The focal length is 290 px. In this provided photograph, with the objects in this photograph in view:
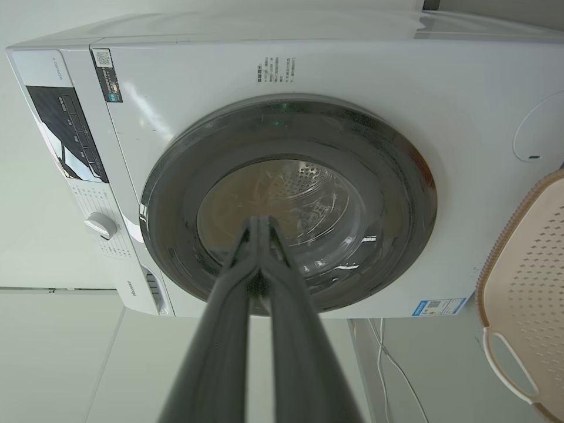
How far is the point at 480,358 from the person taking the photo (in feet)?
2.368

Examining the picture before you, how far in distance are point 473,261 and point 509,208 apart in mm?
141

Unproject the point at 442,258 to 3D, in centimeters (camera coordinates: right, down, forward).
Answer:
(32.5, 9.7, 61.9)

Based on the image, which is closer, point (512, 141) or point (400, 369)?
point (512, 141)

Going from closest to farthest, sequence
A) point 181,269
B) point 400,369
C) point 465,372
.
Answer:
1. point 181,269
2. point 465,372
3. point 400,369

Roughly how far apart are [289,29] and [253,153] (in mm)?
174

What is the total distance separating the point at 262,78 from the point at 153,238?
0.307 m

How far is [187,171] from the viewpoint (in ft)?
1.315

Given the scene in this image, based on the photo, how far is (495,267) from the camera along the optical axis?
0.498m

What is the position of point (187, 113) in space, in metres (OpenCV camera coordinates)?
(-0.130, -0.134, 0.383)

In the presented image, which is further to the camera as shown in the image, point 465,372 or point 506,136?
point 465,372

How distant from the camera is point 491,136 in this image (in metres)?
0.446

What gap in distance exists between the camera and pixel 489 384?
0.696 m

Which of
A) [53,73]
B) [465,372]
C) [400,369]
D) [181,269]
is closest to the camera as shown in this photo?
[53,73]

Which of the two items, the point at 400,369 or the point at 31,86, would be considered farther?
the point at 400,369

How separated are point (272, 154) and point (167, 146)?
0.509ft

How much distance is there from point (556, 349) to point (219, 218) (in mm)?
583

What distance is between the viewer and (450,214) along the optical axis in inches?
21.27

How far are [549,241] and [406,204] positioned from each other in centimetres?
22.2

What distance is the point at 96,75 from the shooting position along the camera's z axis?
1.131 feet

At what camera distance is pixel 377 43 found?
0.351 meters

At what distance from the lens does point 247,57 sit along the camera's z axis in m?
0.346

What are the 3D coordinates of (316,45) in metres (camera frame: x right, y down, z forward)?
(0.040, -0.198, 0.345)
